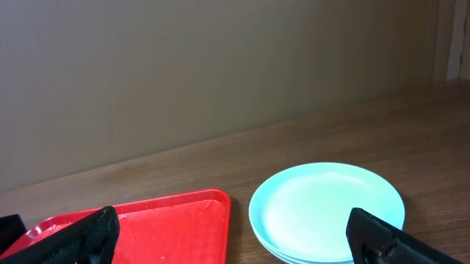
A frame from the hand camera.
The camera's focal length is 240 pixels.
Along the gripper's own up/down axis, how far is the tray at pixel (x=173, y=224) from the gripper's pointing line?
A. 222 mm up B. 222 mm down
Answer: B
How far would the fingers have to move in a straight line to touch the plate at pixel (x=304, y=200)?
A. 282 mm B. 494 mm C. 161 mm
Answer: A
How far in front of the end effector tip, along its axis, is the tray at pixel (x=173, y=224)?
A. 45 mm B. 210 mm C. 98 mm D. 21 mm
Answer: B
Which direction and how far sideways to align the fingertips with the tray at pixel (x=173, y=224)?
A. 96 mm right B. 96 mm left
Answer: B
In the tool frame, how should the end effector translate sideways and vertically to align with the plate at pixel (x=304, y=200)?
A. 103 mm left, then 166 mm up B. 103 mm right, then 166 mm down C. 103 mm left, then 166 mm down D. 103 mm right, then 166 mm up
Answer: B
